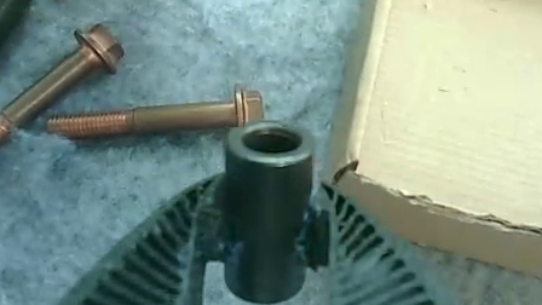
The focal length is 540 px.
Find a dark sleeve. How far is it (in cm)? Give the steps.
Pixel: (269, 168)
Edges: (255, 303), (272, 121)
Size in pixels = sqrt((272 - 255)^2 + (303 - 121)^2) = 183 px
Real size: about 3.9 cm
Depth = focal length * real size / size in pixels = 540 * 3.9 / 183 = 11.5 cm
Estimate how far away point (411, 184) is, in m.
0.201
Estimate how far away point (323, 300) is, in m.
0.179
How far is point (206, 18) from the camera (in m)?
0.223
